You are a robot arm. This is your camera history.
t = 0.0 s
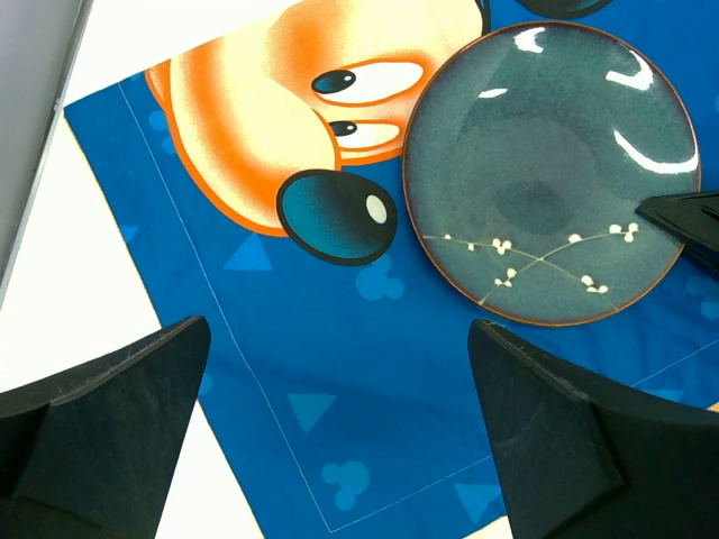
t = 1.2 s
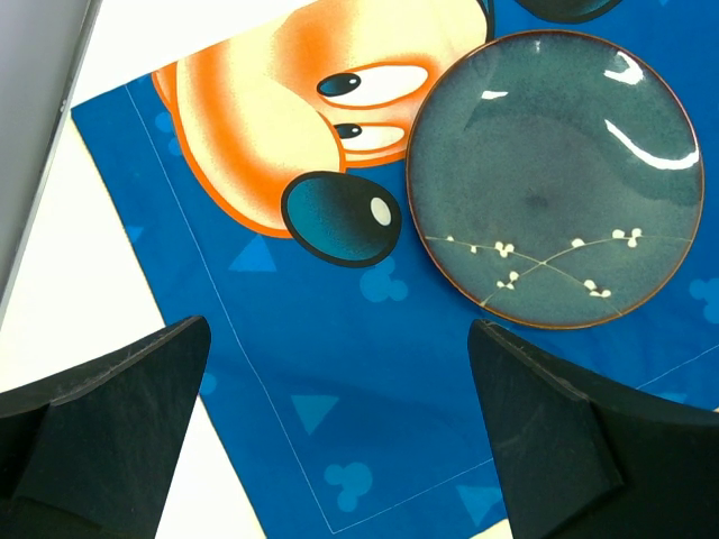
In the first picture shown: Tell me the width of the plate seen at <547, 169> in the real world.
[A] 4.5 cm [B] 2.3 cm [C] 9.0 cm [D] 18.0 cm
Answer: D
